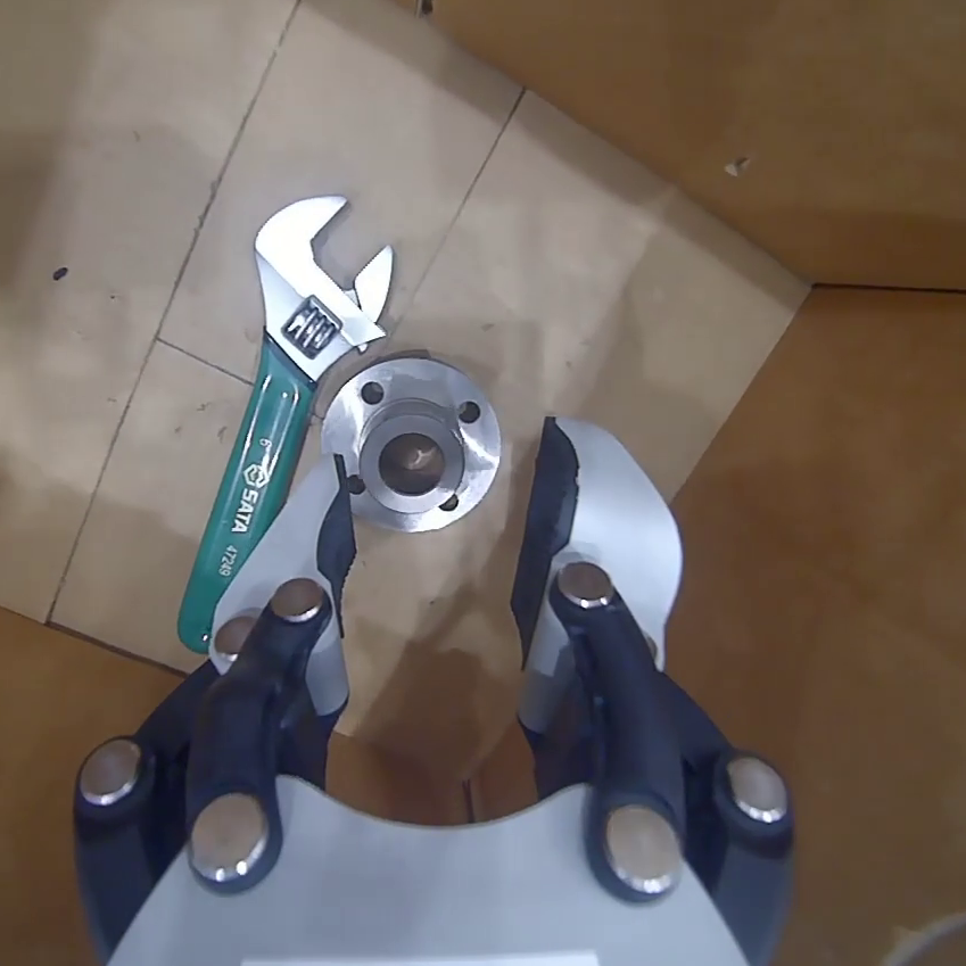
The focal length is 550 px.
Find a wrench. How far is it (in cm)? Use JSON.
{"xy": [318, 319], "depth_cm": 15.7}
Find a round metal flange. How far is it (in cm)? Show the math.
Position in the image: (414, 431)
Edges: (375, 364), (452, 520)
Apparent size = √((452 - 375)² + (520 - 364)²) = 174 px
Real size ≈ 5.3 cm
Depth = focal length · real size / apparent size = 550 · 5.3 / 174 = 16.8 cm
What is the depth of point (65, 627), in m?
0.19
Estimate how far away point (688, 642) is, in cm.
15.4
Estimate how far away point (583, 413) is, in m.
0.18
